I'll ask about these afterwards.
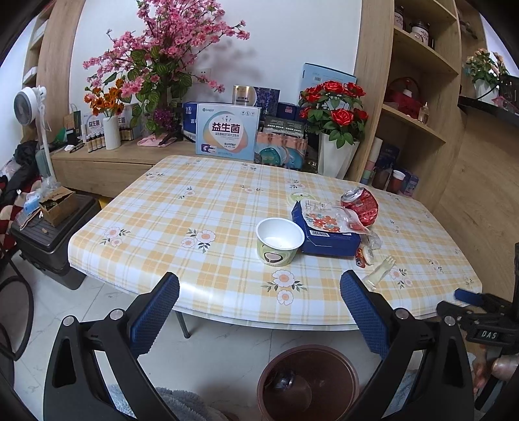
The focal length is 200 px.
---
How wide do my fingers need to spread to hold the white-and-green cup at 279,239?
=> roughly 3.4 in
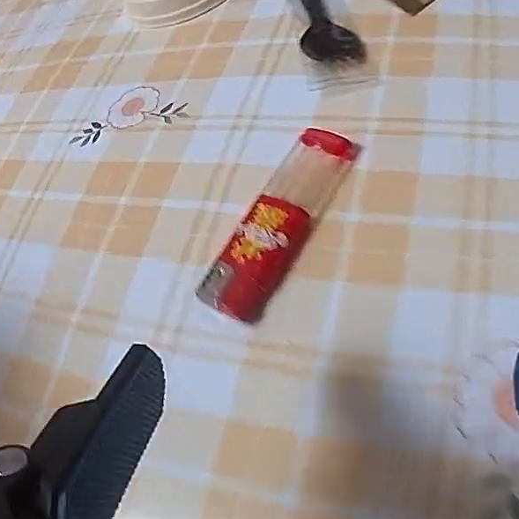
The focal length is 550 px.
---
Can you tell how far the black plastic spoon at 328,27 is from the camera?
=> roughly 10.7 in
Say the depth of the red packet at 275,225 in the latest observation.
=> roughly 7.8 in
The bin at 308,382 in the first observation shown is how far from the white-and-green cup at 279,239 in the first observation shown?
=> roughly 22.3 in
